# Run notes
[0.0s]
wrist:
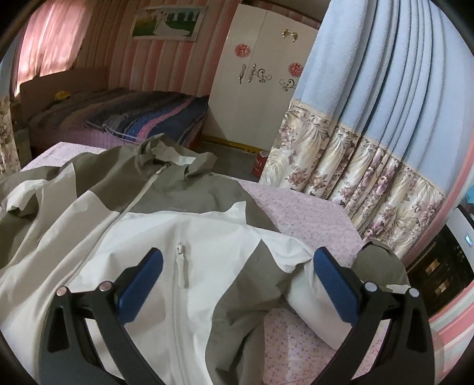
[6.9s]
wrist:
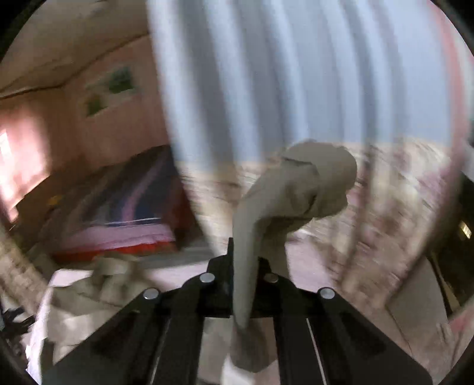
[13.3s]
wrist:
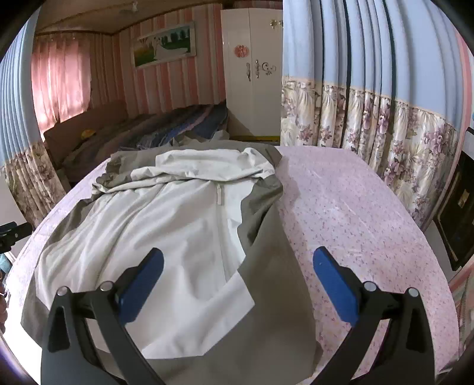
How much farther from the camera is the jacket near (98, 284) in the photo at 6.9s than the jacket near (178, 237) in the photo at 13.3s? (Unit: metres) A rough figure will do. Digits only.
0.1
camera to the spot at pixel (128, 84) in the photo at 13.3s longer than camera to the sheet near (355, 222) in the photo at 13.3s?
yes
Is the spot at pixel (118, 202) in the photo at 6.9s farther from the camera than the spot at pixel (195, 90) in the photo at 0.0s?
no
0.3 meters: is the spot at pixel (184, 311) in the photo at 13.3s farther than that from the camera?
no
